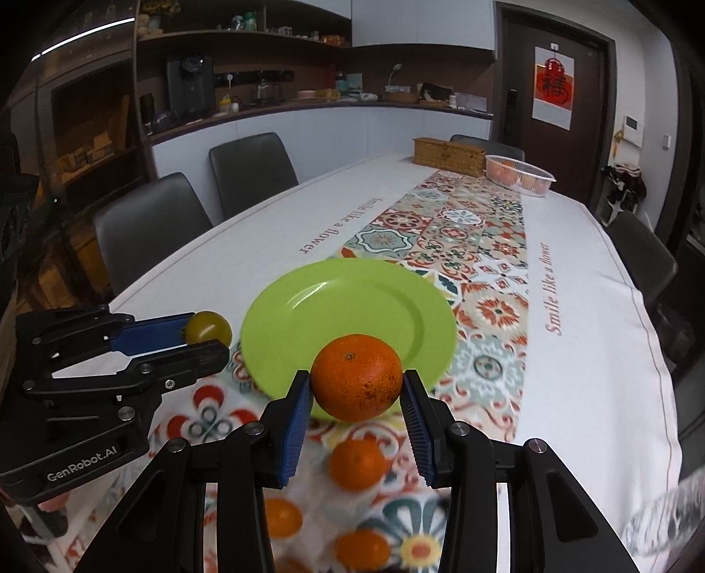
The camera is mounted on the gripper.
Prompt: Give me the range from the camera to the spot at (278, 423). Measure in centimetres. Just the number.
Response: 7.9

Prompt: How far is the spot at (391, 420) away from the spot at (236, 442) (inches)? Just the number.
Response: 6.6

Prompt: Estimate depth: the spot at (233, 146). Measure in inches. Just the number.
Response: 34.5

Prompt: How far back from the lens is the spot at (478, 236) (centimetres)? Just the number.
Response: 45.5

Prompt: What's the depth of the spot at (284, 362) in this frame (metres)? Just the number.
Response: 0.247

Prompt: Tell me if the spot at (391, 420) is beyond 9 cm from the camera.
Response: Yes

